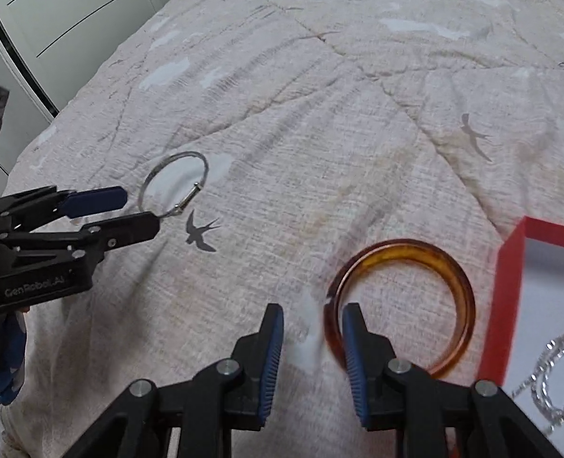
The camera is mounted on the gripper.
Euclidean the red box located at column 512, row 262–the surface at column 348, row 352 (inches)	3.4
measured distance the surface at column 489, row 358 to the surface at column 402, row 355 (inches)	1.6
camera-to-surface at column 489, row 358 distance (inches)	3.7
range to the red box located at column 512, row 262 (inches)	4.0
depth to the surface at column 402, row 355 (inches)	4.7
the surface at column 466, row 344 depth estimate (inches)	4.2
the surface at column 267, row 347 depth estimate (inches)	3.6
farthest of the surface at column 434, row 395 and the surface at column 348, row 352	surface at column 348, row 352
